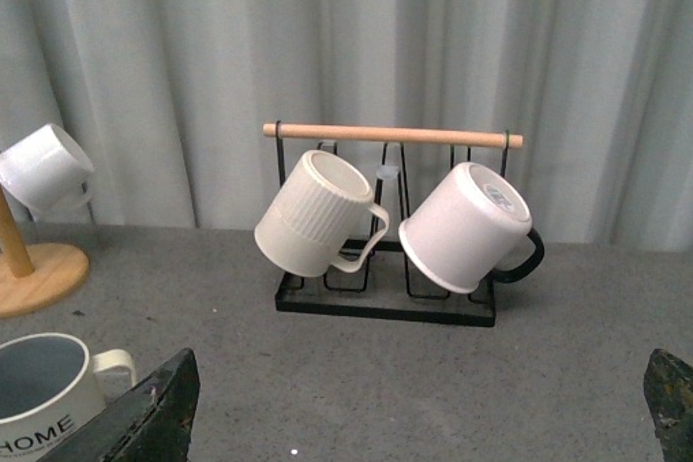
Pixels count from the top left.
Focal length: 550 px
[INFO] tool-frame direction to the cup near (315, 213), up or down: down
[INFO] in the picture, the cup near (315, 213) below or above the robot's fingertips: above
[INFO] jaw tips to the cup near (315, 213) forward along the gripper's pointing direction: 35.0 centimetres
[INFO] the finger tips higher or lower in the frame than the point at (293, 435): higher
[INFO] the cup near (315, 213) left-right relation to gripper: left
